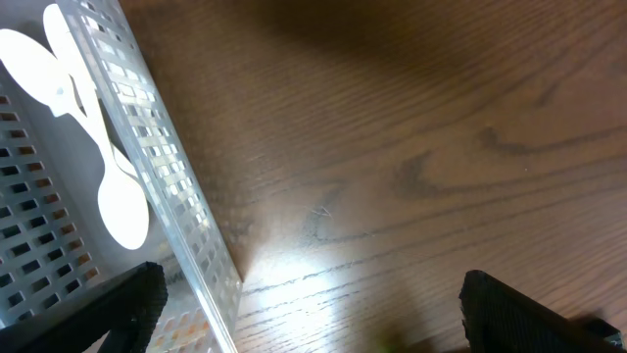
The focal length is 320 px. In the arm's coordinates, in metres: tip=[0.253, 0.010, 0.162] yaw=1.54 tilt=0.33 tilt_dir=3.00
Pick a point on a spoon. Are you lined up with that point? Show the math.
Spoon: at (33, 67)
Spot straight below the gripper: (303, 194)
Gap right in the picture ≈ -0.200 m
Gap up in the picture ≈ 0.098 m
Picture right, in the arm's axes = (cos(yaw), sin(yaw)) = (cos(1.54), sin(1.54)) = (0.031, 1.000)
Picture up, in the arm's axes = (-sin(yaw), cos(yaw)) = (-1.000, 0.031)
Move = gap right × picture right + gap up × picture up = -0.200 × (0.031, 1.000) + 0.098 × (-1.000, 0.031) = (-0.104, -0.197) m
Target = tip + move = (0.253, 0.010) + (-0.104, -0.197) = (0.149, -0.187) m
Distance to move = √((-0.104)² + (-0.197)²) = 0.223 m
Lined up (within 0.02 m)? 0.223 ≥ 0.02, so no
